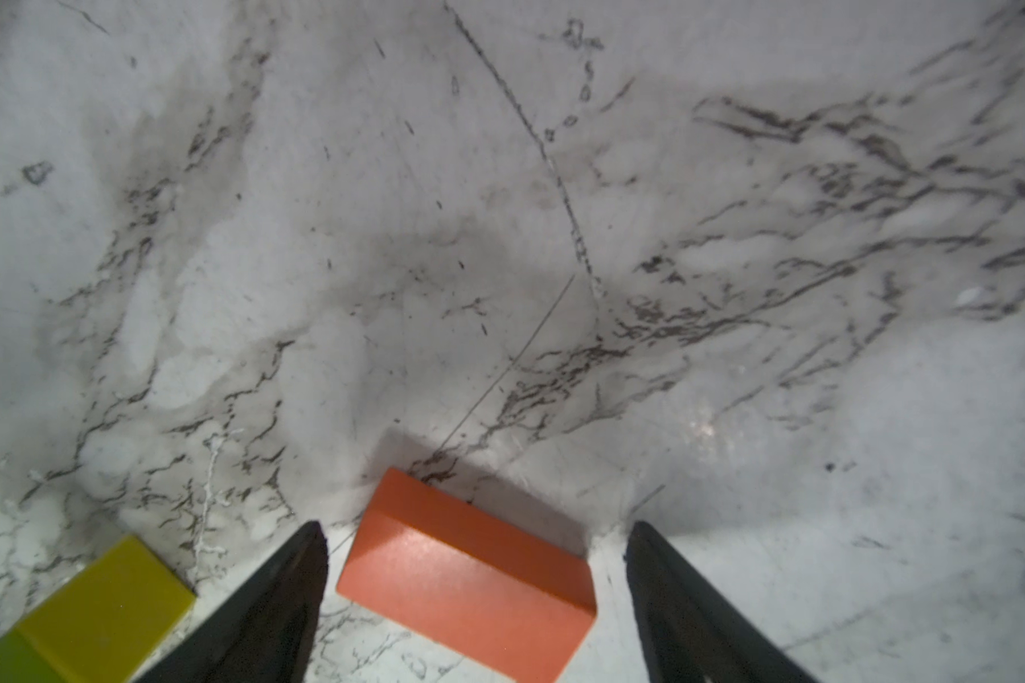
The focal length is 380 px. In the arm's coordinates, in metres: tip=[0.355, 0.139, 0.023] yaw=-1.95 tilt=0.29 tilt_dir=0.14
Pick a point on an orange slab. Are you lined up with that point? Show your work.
Orange slab: pixel (467, 582)
Going straight down, the gripper lands at: (474, 545)
Gap right in the image: about -0.001 m
Gap up in the image: about -0.007 m
Image right, in the arm's axes = (cos(yaw), sin(yaw)) = (cos(-1.95), sin(-1.95)) = (-0.370, -0.929)
Image up, in the arm's axes = (-sin(yaw), cos(yaw)) = (0.929, -0.370)
Move = gap right * image right + gap up * image up = -0.001 * (-0.370, -0.929) + (-0.007) * (0.929, -0.370) = (-0.006, 0.004) m
New position = tip + move = (0.355, 0.139) + (-0.006, 0.004) = (0.349, 0.143) m
Distance to move = sqrt((-0.006)^2 + 0.004^2) = 0.007 m
Lined up (within 0.02 m)? 0.007 < 0.02, so yes
